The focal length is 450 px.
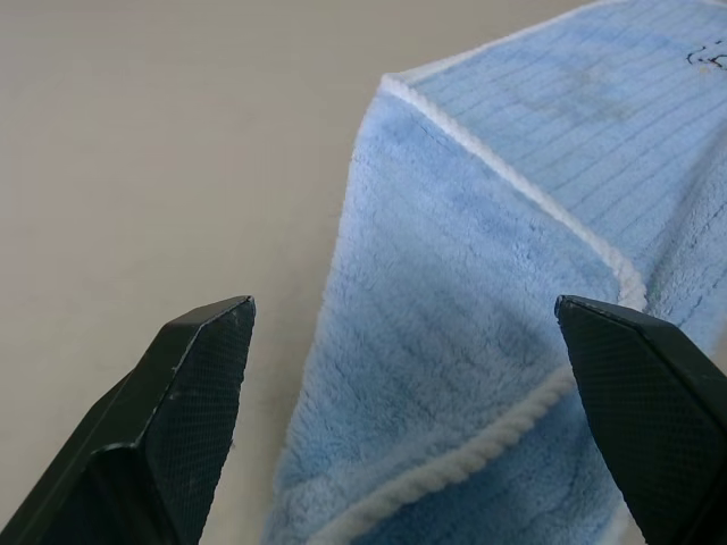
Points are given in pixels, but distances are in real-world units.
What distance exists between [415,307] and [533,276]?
0.040 metres

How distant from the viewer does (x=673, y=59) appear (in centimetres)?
25.2

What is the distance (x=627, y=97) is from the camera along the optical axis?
0.756 feet

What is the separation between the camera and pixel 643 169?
0.633ft

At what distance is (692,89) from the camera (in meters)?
0.234

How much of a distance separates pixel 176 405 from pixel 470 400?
0.246ft

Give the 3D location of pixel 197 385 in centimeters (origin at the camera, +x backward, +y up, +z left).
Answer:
(-7.0, -1.8, 2.6)

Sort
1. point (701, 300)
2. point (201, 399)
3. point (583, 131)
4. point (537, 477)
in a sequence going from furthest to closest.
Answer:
point (583, 131), point (701, 300), point (537, 477), point (201, 399)

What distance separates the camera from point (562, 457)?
0.340 ft

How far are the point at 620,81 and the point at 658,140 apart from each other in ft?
0.176

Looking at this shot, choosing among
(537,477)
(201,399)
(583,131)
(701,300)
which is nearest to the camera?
(201,399)

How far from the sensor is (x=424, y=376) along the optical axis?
0.122 meters

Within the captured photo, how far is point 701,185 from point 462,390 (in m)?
0.148

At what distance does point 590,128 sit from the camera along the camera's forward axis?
213 millimetres

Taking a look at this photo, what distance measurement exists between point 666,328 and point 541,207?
9.7 centimetres

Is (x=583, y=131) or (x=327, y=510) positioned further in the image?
(x=583, y=131)

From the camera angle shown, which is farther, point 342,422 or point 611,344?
point 342,422

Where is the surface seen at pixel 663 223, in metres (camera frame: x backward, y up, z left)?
(-0.170, 0.020, -0.115)

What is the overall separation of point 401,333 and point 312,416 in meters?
0.035

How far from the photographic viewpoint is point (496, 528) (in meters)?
0.097

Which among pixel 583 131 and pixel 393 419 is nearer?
pixel 393 419

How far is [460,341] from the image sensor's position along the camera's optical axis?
0.128m

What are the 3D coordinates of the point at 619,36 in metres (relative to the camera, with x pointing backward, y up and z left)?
(-0.269, 0.145, -0.155)
